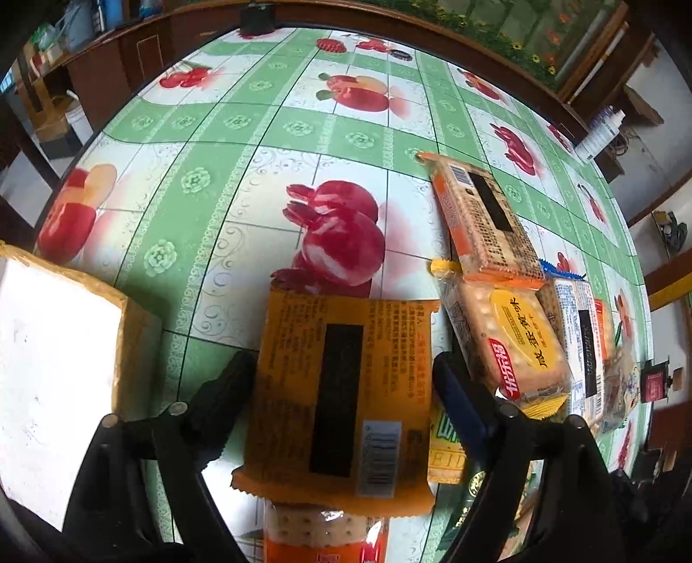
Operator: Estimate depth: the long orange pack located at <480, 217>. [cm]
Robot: 13.6 cm
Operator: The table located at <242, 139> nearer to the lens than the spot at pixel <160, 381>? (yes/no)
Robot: No
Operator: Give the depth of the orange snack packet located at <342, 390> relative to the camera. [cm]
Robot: 9.5 cm
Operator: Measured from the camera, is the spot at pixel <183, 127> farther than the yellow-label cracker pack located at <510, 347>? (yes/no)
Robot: Yes
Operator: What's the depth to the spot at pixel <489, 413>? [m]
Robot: 0.070 m
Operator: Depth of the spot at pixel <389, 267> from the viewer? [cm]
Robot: 14.9 cm
